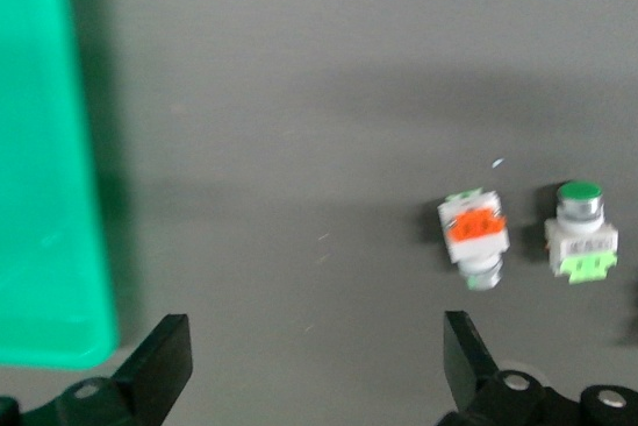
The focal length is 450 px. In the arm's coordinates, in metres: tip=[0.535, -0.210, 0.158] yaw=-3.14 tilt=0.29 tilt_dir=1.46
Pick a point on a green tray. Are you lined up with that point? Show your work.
Green tray: at (43, 305)
Going straight down, the gripper lands at: (339, 179)
Gap right in the picture ~ -0.241 m
Gap up in the picture ~ -0.108 m
Picture right, in the arm's axes = (cos(yaw), sin(yaw)) = (cos(-3.14), sin(-3.14)) = (-1.000, -0.002)
Picture up, in the arm's axes = (-sin(yaw), cos(yaw)) = (0.002, -1.000)
Move = gap right * picture right + gap up * picture up = -0.241 * (-1.000, -0.002) + (-0.108) * (0.002, -1.000) = (0.241, 0.108) m
New position = tip + move = (0.535, -0.210) + (0.241, 0.108) = (0.776, -0.102) m
Length of the move = sqrt(0.241**2 + 0.108**2) = 0.264 m
Lined up (within 0.02 m)? 0.264 >= 0.02, so no
